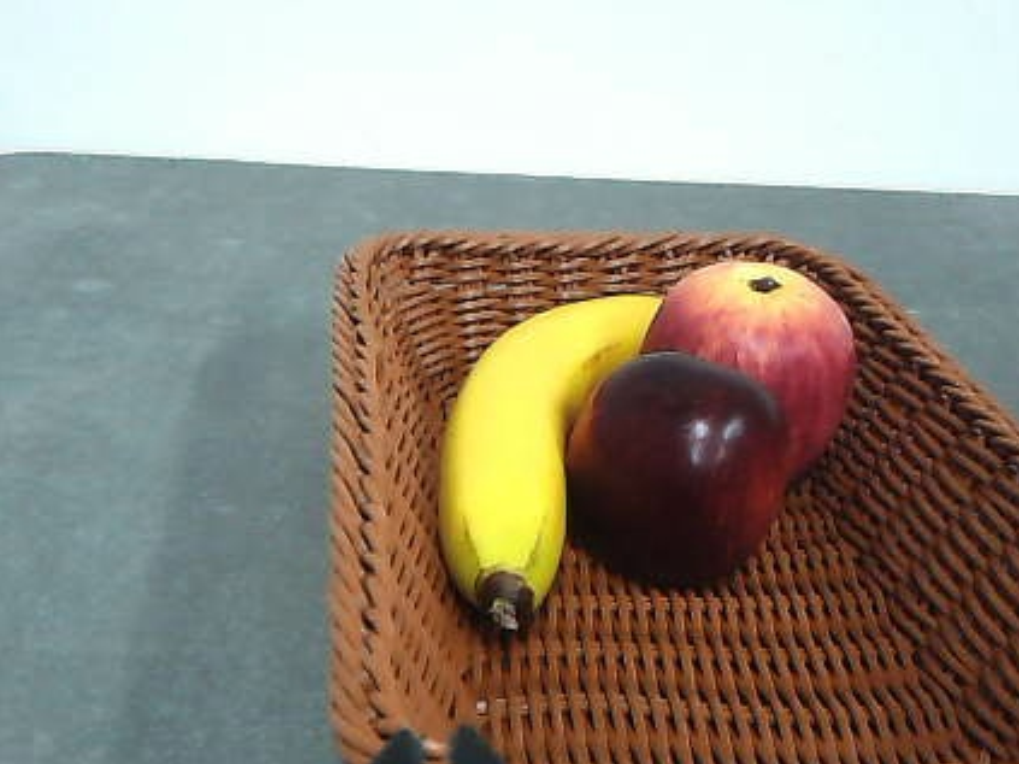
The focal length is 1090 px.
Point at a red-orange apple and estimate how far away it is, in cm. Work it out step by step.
Pixel: (752, 316)
Edges: (684, 277), (842, 415)
Span in pixels = sqrt((842 - 684)**2 + (415 - 277)**2) = 210 px
Physical span ~ 6.8 cm
Depth = focal length * physical span / span in pixels = 1090 * 6.8 / 210 = 35.3 cm
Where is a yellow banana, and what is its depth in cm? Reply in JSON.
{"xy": [523, 394], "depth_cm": 35.5}
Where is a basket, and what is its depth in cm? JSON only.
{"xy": [931, 700], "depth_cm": 29.3}
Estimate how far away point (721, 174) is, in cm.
72.2
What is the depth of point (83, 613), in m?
0.32
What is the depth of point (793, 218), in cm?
66.7
